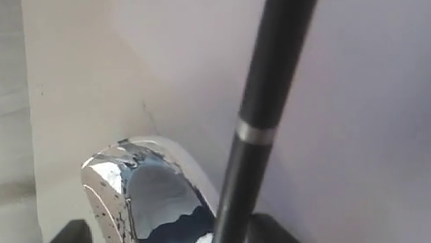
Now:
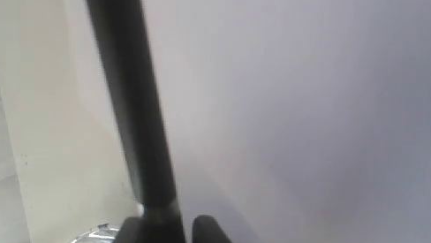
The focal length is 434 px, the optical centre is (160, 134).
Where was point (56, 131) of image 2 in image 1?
[81, 58]
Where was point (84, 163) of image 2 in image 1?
[106, 89]
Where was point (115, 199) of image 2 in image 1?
[134, 123]
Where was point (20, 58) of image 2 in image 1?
out of view
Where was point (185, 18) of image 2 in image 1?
out of view
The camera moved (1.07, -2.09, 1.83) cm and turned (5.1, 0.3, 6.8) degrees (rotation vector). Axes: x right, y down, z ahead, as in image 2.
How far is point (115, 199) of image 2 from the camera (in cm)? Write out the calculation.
Match in image 1: (134, 123)
Lens distortion: small
Without the rotation = (134, 123) rotated by (-5.1, -0.3, -6.8) degrees = (133, 165)
Disparity in y = 165 − 199 = -34 px
Pixels from centre = 165 − 134 = 31 px
Depth = (focal length × move down − pixels from centre × move ahead) / disparity = (434 × (-2.09) − 31 × 1.83) / (-34) = (-907.06 − 56.73) / (-34) = -963.79 / (-34) = 28.3 cm
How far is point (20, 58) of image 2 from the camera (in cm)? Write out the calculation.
Match in image 1: out of view, so can't triangulate
Estimated depth ≈ 40.4 cm
